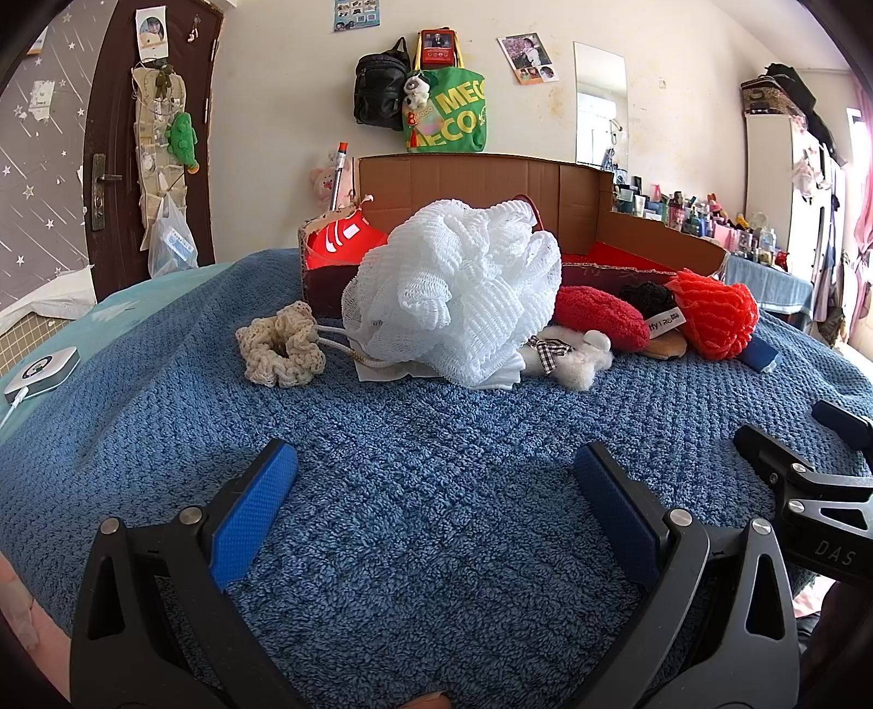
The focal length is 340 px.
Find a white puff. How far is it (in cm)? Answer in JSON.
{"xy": [453, 289], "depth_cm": 12.6}
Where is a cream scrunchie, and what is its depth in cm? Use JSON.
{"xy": [281, 346], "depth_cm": 16.0}
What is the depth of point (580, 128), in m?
1.203
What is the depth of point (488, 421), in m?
0.130
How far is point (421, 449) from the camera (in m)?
0.115
